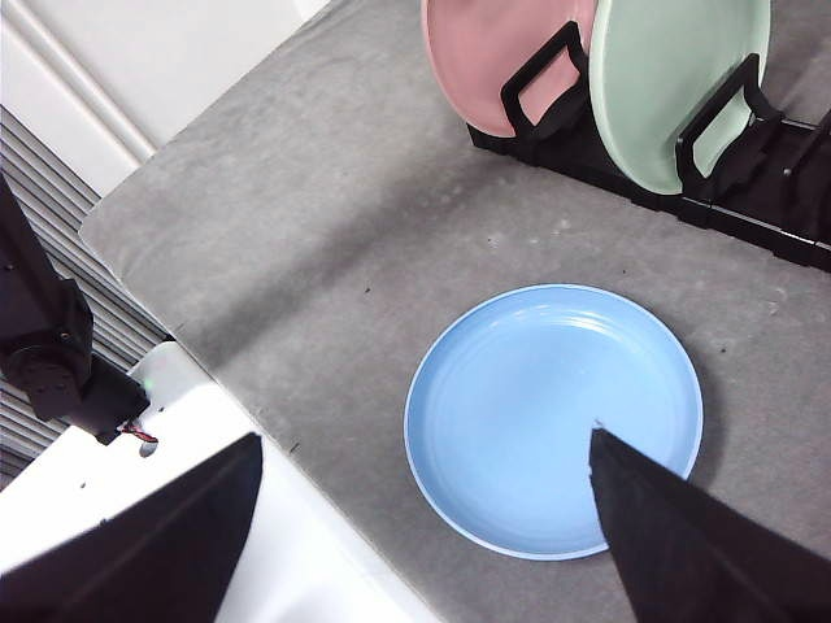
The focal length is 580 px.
the black rack at (766, 182) forward offset from fingertips along the tool axis (cm) = 35.3
the black rack at (766, 182) left or right of hand = right
